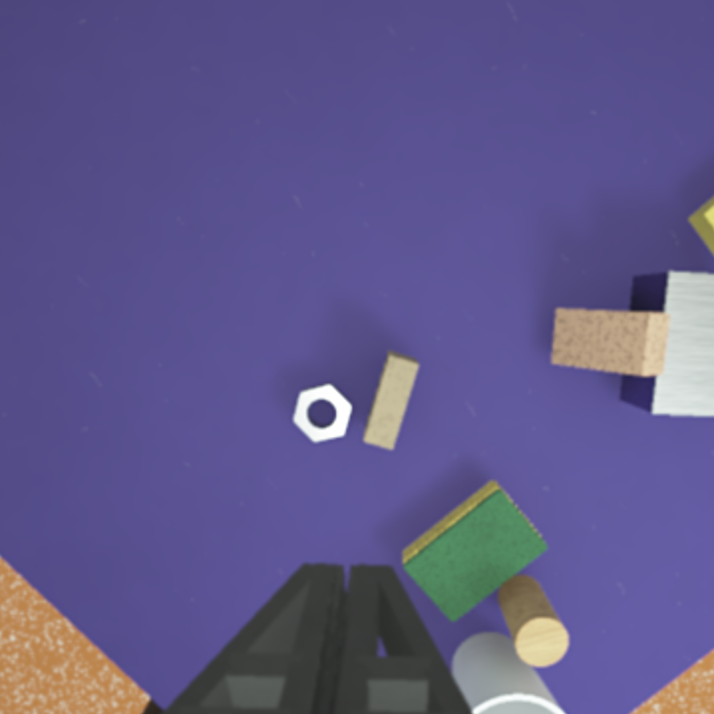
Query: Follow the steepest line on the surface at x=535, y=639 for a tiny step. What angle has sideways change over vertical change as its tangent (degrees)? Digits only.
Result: 90
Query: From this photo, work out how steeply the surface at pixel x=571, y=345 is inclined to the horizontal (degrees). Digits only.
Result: 55
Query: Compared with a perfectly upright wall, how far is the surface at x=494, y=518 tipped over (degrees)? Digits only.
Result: 90
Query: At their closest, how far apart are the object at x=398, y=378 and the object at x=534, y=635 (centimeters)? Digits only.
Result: 16
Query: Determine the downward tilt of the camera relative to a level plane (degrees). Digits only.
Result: 85
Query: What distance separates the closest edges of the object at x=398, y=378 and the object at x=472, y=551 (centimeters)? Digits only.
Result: 8
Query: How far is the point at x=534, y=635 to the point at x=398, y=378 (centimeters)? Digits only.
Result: 21
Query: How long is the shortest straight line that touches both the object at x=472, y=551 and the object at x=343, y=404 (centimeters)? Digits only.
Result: 11
